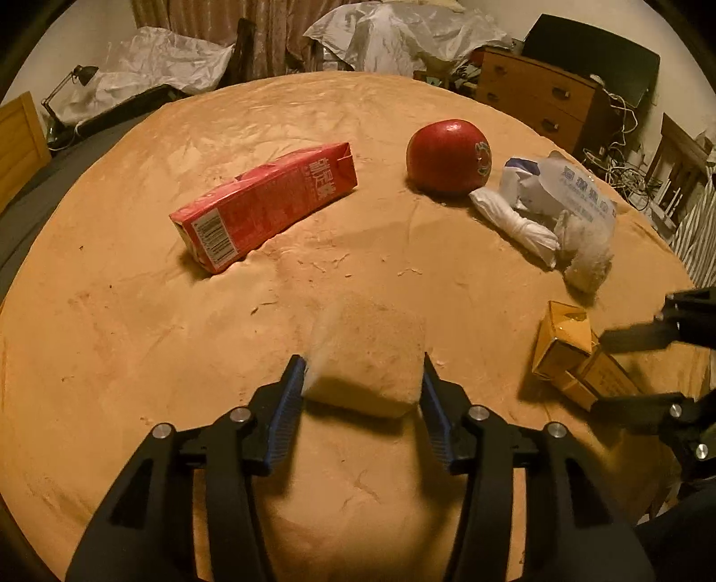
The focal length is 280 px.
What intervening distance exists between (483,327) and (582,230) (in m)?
0.120

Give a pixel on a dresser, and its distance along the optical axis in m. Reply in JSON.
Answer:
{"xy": [537, 99], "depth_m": 0.869}

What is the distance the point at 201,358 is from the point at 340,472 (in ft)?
0.265

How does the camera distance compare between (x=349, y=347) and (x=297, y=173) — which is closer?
(x=349, y=347)

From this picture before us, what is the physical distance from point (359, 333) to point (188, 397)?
83 mm

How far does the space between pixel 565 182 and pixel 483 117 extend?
48.8 cm

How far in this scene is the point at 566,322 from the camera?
0.100m

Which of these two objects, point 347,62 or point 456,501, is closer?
point 456,501

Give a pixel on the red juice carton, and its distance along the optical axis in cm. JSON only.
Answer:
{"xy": [269, 202], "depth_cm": 15.2}

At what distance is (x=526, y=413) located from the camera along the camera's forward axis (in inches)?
4.13

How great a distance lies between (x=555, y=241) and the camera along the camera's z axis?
16.5 centimetres

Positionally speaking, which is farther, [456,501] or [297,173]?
[297,173]

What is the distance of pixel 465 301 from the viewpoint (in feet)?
0.478

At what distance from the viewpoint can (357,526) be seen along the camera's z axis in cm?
7.4

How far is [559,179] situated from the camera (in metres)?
0.166

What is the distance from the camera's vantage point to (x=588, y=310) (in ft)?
0.492

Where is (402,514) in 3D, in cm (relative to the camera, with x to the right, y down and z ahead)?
(1.5, 8.1, 7.7)

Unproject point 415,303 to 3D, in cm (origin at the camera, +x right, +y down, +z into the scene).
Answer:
(2.8, 0.4, 14.2)

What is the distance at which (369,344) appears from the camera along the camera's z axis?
0.095 metres

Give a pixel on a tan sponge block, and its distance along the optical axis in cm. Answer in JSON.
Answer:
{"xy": [368, 354], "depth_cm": 9.3}
